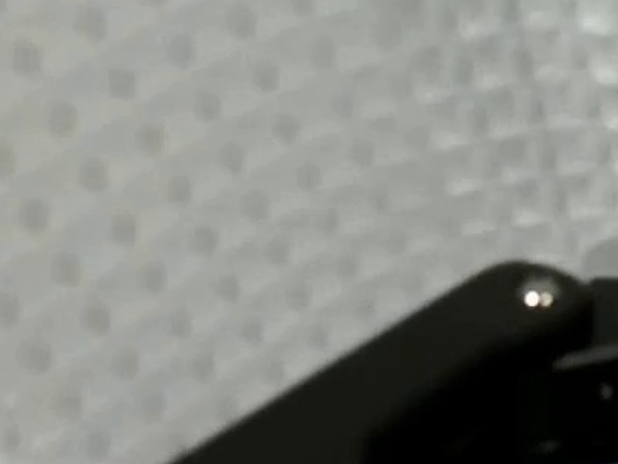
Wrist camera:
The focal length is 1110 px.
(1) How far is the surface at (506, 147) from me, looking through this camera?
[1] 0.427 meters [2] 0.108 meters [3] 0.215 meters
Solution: 3
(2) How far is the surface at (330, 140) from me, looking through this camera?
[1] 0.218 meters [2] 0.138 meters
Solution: 1
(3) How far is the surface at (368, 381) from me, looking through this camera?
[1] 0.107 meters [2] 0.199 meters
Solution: 1
